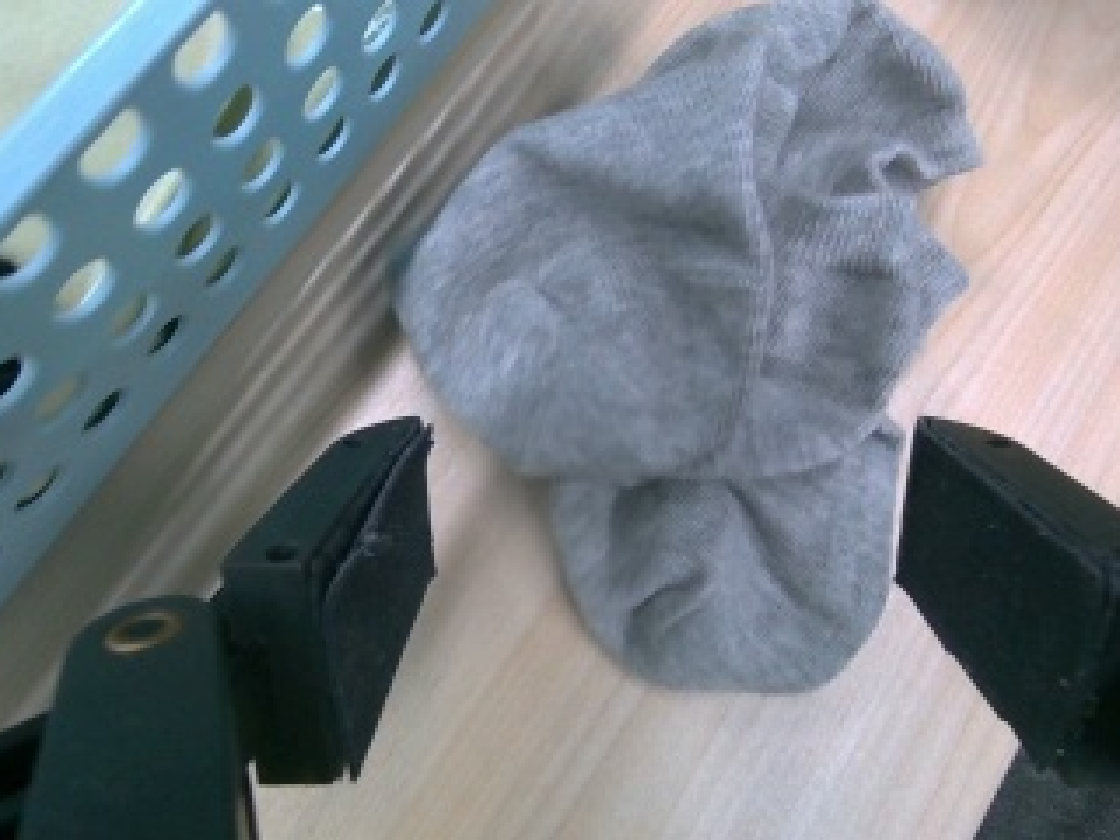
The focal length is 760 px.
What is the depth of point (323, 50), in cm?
11.2
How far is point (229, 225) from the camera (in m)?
0.120
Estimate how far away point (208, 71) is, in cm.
9.1
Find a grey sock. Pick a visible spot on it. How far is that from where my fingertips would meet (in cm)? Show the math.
Where the fingertips would meet: at (656, 470), depth ~ 11.4 cm
Grey sock: at (680, 281), depth ~ 13.8 cm
Ahead = object depth - fingertip depth = 13.8 - 11.4 = 2.4 cm
Right of the fingertips ~ 0.6 cm
Down from the fingertips ~ -3.3 cm
Distance = sqrt(ahead**2 + right**2 + down**2) = sqrt(2.4**2 + 0.6**2 + (-3.3)**2) = 4.1 cm
